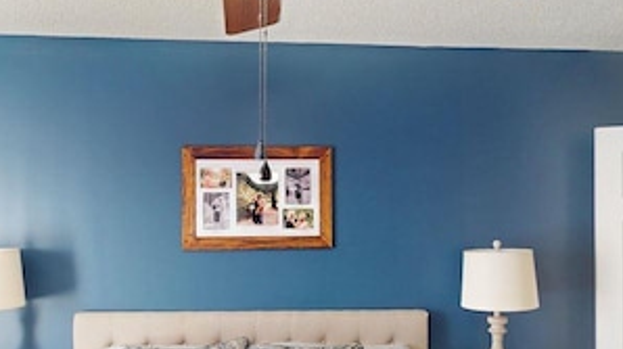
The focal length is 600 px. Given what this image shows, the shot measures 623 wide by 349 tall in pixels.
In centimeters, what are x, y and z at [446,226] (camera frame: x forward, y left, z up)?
(283, -63, -25)

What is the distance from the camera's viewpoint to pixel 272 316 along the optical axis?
106 inches

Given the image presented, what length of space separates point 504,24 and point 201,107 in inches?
54.1

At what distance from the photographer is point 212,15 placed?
100 inches

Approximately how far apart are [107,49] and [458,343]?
83.0 inches

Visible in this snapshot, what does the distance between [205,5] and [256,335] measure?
1.41m

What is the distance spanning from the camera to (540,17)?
2574 mm

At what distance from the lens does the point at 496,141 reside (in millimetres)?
2899

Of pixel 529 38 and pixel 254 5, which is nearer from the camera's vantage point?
pixel 254 5

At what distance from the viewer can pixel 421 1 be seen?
241 cm

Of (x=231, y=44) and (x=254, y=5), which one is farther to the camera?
(x=231, y=44)

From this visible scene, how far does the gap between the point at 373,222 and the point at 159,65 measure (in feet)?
3.99

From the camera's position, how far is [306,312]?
2697 millimetres

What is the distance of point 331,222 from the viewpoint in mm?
2784

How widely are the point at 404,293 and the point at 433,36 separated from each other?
1.18 m

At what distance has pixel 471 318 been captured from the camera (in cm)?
278

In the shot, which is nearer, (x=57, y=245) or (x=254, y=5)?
(x=254, y=5)

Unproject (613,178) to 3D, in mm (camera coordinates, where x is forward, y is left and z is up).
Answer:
(2722, -1352, -27)

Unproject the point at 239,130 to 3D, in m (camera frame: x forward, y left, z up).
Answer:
(2.81, 0.33, 0.19)

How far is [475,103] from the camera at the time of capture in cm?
291

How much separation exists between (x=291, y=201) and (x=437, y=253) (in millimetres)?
727
